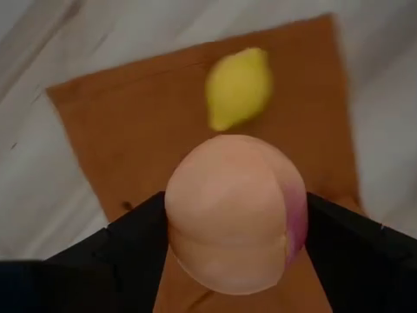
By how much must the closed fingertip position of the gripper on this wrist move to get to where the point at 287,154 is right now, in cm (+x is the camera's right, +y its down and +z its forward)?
(5.7, -2.2, 13.1)

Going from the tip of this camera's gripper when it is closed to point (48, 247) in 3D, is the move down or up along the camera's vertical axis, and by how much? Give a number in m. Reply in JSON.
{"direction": "down", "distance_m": 0.059}

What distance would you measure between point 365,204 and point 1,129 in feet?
1.05

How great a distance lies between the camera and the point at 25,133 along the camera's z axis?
0.718 feet

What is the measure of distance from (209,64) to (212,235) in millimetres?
164

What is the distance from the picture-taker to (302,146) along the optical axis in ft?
0.79

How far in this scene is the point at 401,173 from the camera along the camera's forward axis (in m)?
0.26

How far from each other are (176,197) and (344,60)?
8.19 inches

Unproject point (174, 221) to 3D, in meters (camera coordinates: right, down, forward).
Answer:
(-0.011, 0.020, 0.088)

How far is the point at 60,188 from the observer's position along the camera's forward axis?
0.23m

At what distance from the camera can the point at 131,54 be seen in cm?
21.4

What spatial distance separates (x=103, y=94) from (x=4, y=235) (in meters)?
0.15

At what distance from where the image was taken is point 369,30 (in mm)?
228

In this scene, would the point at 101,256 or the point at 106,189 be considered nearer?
the point at 101,256

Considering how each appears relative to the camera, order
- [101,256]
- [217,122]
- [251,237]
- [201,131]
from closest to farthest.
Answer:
1. [101,256]
2. [251,237]
3. [217,122]
4. [201,131]

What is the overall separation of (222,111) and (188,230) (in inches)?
5.02

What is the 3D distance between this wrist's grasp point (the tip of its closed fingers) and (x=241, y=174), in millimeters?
30

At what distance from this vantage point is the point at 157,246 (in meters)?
0.09

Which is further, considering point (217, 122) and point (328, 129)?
point (328, 129)

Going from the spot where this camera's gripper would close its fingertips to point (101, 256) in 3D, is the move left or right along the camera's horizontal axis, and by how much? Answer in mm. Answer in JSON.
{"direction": "left", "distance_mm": 33}

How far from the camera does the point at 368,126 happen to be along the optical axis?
0.810 ft

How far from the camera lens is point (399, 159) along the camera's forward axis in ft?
0.84

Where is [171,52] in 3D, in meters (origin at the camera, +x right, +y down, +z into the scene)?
(-0.028, -0.079, 0.214)

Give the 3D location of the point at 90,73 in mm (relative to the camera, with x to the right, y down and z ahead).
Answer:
(-89, -63, 212)

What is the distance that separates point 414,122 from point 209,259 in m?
0.26

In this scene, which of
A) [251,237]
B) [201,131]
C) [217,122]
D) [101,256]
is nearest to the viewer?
[101,256]
